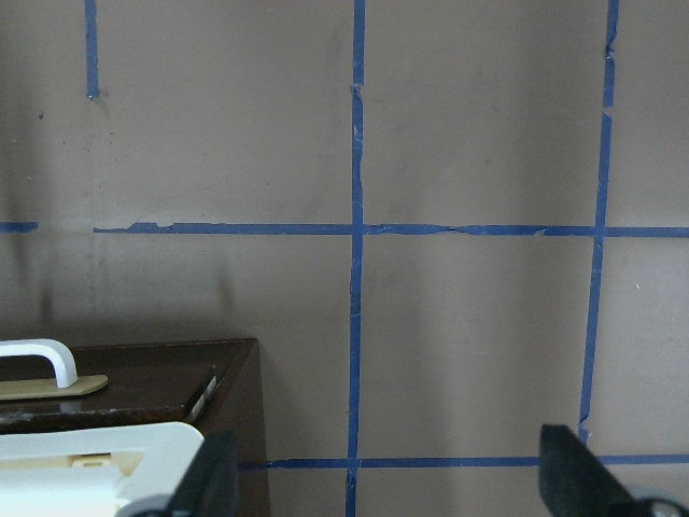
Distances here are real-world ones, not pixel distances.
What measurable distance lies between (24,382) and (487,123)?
1.467ft

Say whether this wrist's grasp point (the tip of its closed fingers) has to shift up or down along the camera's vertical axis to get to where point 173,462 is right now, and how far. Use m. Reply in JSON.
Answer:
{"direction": "down", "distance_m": 0.041}

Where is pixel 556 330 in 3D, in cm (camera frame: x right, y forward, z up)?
(20.6, 50.0, -7.5)

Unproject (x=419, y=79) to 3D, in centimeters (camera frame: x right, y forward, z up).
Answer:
(6.4, 46.6, 16.5)

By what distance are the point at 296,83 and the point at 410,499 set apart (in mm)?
432

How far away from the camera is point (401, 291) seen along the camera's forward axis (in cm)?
49.0

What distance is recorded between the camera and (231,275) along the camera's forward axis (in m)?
0.482

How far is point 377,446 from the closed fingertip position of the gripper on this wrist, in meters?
0.374

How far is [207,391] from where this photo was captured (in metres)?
0.360

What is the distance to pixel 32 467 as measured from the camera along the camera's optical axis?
0.245 metres

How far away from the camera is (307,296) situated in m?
0.487

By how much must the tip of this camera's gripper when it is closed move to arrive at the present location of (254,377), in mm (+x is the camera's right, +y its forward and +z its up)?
(-100, 298, -52)

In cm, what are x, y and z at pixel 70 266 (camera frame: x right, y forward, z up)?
(-26.9, 47.6, -1.1)

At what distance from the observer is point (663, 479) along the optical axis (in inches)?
20.64

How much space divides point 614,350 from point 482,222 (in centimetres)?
19.1

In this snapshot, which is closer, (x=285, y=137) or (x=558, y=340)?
(x=285, y=137)

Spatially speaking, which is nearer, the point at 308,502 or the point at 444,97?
the point at 444,97

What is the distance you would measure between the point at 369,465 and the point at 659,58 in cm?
48.9

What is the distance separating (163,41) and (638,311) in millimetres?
528

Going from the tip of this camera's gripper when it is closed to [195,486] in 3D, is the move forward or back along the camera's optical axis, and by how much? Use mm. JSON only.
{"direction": "back", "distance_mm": 45}

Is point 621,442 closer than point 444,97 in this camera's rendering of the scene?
No

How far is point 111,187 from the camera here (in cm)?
46.8

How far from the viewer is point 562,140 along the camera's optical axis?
47.7cm

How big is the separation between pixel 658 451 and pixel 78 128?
66.4 centimetres

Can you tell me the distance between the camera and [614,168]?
1.580 feet
